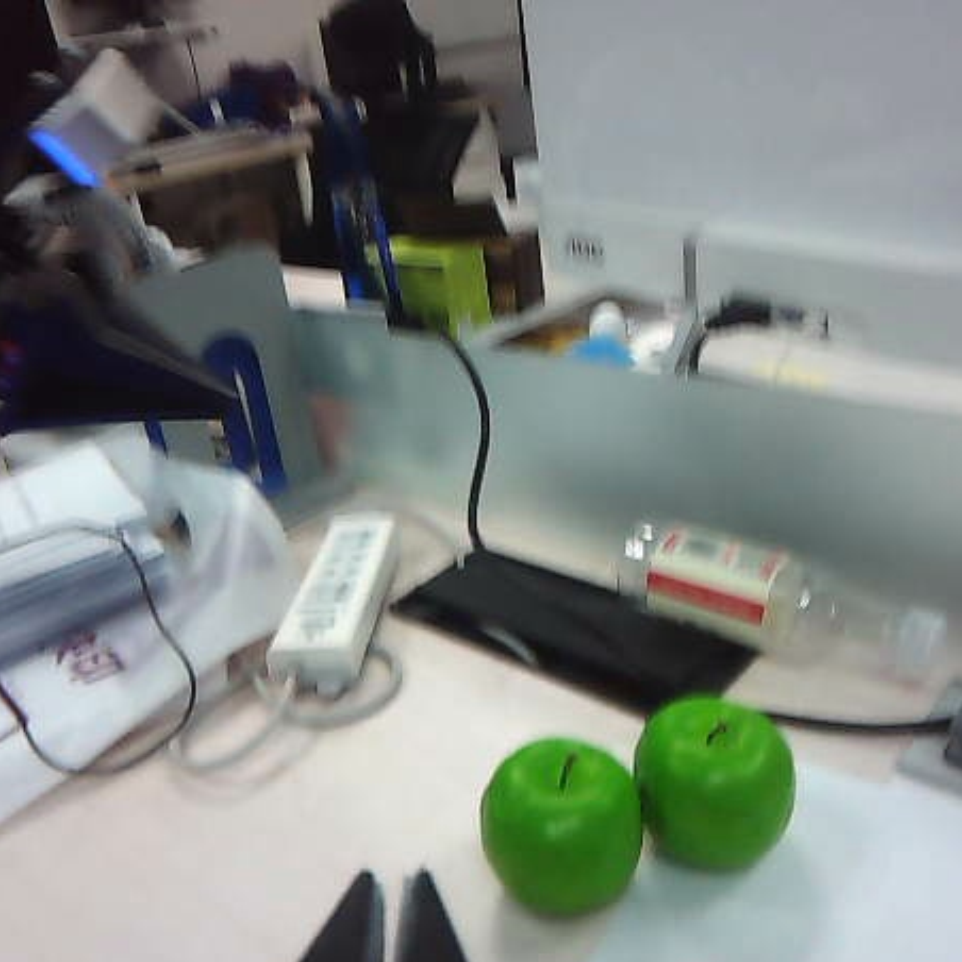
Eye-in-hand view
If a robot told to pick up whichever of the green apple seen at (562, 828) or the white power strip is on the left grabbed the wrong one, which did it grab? The green apple
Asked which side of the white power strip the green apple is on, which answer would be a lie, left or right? Left
